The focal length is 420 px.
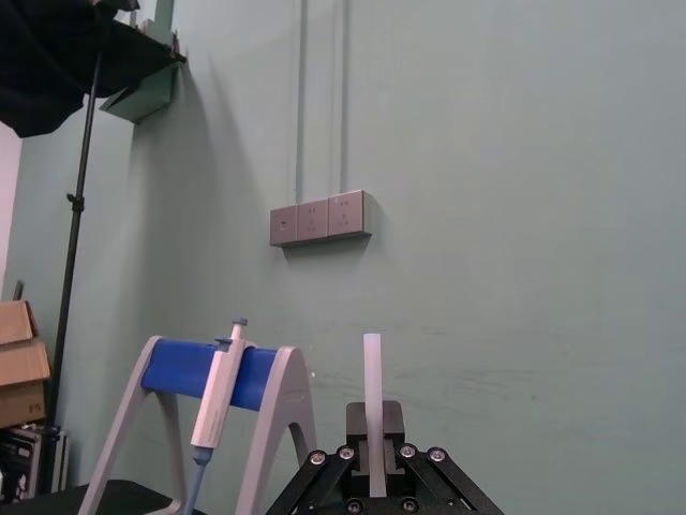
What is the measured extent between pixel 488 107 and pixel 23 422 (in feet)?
6.14

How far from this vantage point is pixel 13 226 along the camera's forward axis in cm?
228.4

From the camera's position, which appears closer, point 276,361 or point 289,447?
point 276,361

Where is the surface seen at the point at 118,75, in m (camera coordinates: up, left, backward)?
(0.546, 0.662, -1.210)

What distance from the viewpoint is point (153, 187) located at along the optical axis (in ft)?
4.65

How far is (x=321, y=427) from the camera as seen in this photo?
2.891ft

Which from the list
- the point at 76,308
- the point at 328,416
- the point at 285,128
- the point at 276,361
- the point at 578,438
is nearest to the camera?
the point at 276,361

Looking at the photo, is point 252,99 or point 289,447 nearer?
point 289,447

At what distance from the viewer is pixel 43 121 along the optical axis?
45.39 inches

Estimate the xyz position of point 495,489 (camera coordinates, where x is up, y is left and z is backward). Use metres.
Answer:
(-0.359, -0.236, -0.666)

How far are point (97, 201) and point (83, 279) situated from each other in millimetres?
314

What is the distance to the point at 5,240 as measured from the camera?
230.0cm

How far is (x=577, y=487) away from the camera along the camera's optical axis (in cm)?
60.2

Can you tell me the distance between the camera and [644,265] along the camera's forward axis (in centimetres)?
59.2

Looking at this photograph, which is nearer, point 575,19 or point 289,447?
point 575,19

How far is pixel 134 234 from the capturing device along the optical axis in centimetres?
145.5

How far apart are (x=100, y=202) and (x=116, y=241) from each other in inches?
9.70

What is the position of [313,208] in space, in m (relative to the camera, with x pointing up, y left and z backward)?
(0.122, 0.074, -0.929)

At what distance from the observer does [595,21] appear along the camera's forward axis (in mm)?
672

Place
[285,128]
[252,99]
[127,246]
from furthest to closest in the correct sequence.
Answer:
[127,246] > [252,99] > [285,128]

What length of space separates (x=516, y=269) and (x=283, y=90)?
2.464 feet

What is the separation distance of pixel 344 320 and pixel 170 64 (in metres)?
1.12

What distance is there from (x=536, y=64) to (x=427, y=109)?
0.20m
